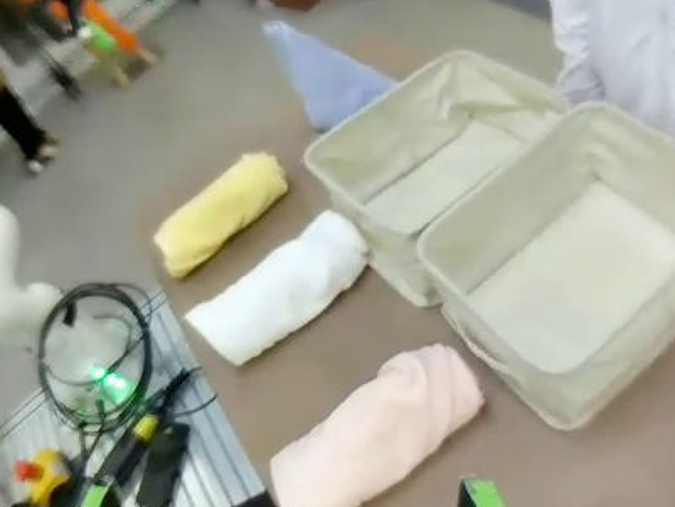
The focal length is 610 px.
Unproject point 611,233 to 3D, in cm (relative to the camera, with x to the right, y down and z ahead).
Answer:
(32.7, -3.0, 68.0)

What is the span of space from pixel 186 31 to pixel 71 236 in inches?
63.69

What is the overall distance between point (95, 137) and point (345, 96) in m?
2.77

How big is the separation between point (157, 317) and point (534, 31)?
6.583 feet

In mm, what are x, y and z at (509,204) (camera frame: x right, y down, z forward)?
(192, -57, 665)

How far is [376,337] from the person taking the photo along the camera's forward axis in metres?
0.73

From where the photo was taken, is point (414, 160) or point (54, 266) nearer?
point (414, 160)

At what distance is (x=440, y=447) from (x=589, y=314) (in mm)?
221

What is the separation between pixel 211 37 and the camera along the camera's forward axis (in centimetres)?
342.2

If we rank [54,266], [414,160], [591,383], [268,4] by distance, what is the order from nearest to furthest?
[591,383] → [414,160] → [54,266] → [268,4]

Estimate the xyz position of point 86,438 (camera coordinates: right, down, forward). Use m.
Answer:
(-0.441, 0.320, 0.976)

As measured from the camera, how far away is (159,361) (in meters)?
1.03

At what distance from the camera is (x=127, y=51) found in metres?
3.72

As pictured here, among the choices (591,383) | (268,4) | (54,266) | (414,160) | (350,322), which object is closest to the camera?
(591,383)

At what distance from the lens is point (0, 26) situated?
10.969ft

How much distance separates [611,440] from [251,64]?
2831 millimetres

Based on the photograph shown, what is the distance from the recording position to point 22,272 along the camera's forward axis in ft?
9.22

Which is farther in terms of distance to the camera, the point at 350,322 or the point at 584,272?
the point at 350,322

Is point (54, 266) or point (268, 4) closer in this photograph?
point (54, 266)

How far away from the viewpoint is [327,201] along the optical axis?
90.1 cm

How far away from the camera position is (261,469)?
2.222ft

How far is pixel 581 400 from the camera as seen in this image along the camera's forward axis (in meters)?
0.52

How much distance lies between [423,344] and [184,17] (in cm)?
369.5
